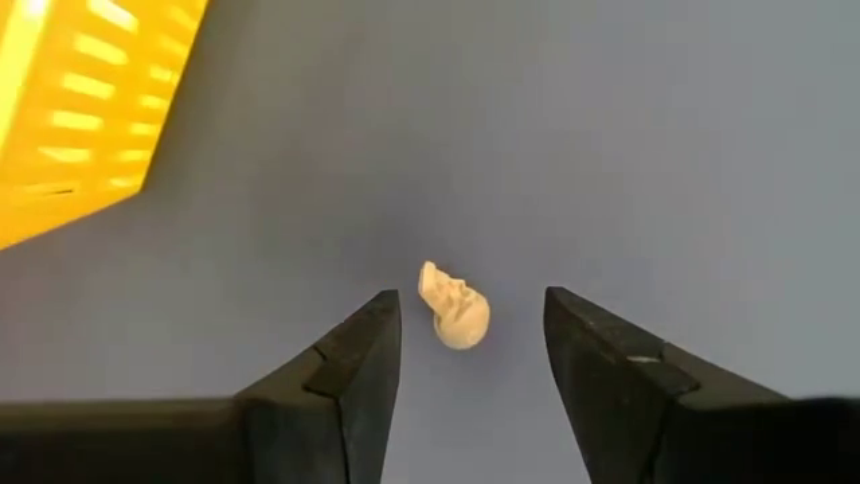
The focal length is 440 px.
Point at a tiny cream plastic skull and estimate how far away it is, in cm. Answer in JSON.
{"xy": [454, 308], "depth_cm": 11.7}
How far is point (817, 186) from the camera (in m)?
0.12
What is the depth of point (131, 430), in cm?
3.5
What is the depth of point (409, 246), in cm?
12.5
